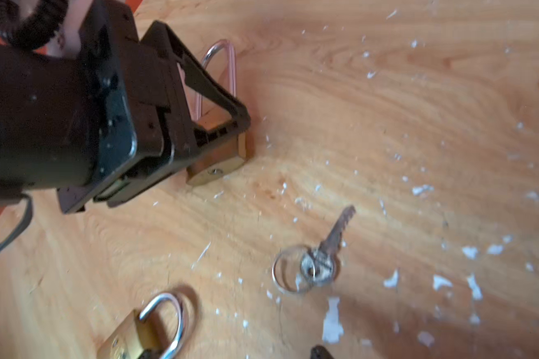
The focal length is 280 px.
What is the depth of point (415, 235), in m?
0.131
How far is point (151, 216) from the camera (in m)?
0.239
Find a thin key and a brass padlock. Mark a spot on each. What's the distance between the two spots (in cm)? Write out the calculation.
Thin key: pixel (330, 246), depth ≈ 15.0 cm
Brass padlock: pixel (135, 339), depth ≈ 17.3 cm
Offset across the image ≈ 12.7 cm
Depth offset = 17.3 − 15.0 = 2.3 cm
Distance = √(offset across the image² + depth offset²) = √(12.7² + 2.3²) = 12.9 cm
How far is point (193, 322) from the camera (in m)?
0.176
